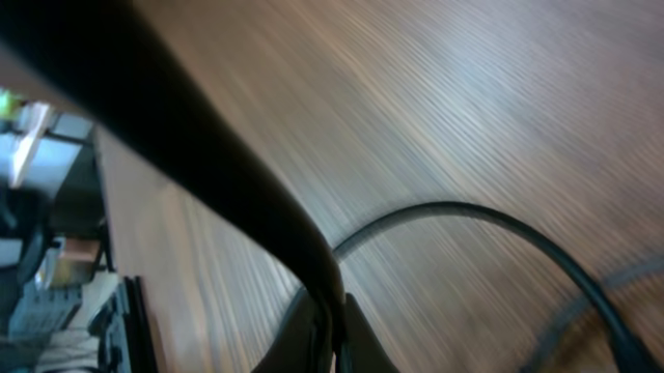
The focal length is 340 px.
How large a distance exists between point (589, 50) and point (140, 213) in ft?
1.576

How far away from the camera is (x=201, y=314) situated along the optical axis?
317mm

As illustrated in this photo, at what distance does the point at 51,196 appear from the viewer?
7.125 ft

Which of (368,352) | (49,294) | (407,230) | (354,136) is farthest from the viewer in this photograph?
(49,294)

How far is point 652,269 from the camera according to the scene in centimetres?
13.4

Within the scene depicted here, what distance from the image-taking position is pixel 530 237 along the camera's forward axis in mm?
162

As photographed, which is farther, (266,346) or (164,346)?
(164,346)

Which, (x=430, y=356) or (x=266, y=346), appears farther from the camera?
(x=266, y=346)

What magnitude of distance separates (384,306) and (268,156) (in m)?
0.161

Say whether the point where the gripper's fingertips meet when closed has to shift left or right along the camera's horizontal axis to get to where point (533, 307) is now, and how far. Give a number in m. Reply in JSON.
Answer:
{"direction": "right", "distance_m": 0.096}

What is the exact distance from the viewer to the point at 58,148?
1.887 meters

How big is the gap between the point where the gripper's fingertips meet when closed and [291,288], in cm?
16.6

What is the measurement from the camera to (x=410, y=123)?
0.215 m

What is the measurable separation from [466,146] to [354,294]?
11.4 cm

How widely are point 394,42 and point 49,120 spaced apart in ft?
6.334

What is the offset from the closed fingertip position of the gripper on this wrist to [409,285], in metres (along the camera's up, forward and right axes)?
(-0.023, 0.100, 0.047)

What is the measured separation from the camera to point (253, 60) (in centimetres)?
33.8

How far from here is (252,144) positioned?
1.032ft

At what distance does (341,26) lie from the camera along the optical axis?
0.881 feet

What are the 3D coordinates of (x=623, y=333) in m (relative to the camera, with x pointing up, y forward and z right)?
(-0.060, 0.136, 0.120)

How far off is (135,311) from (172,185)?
0.491ft

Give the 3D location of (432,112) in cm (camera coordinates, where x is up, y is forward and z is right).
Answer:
(4.5, 20.6, 6.4)

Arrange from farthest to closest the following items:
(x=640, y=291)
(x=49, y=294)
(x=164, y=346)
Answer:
(x=49, y=294)
(x=164, y=346)
(x=640, y=291)

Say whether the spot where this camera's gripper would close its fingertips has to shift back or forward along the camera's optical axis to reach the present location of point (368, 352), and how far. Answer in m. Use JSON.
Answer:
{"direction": "back", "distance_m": 0.034}

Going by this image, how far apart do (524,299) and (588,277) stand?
28mm

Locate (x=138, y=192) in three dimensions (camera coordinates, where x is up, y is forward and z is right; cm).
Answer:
(-0.9, 45.7, -26.0)

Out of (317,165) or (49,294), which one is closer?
(317,165)
